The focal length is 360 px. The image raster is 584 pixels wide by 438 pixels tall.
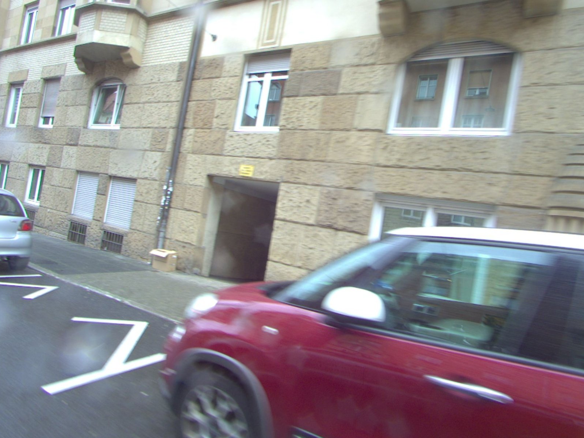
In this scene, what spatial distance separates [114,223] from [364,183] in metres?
7.82

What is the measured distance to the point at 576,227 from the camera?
477 centimetres

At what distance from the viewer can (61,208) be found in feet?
40.2

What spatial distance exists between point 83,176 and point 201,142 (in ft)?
17.9

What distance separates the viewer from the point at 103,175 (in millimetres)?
11142

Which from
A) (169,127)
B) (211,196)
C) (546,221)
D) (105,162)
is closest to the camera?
(546,221)

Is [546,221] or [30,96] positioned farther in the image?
[30,96]

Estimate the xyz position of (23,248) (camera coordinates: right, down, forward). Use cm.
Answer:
(-497, 52, 678)

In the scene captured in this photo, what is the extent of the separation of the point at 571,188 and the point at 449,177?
63.2 inches

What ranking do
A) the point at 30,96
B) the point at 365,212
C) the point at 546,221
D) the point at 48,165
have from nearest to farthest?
the point at 546,221 < the point at 365,212 < the point at 48,165 < the point at 30,96

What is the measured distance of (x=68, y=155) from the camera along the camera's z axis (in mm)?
12367

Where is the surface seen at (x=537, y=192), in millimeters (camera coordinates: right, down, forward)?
(3579, -367, 5186)

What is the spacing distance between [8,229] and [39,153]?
27.4 feet

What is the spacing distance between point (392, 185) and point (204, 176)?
4659 millimetres

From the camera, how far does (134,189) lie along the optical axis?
10.5 meters

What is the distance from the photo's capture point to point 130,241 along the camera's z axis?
33.1ft

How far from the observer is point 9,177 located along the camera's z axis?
14532 mm

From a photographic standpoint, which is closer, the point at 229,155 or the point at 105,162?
the point at 229,155

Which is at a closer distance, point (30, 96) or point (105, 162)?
point (105, 162)

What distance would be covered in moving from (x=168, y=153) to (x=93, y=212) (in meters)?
3.61

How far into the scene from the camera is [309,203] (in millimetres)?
7233

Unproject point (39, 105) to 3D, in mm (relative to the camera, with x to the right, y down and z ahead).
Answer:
(-9537, -4134, 13953)

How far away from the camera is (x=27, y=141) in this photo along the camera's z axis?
1405cm
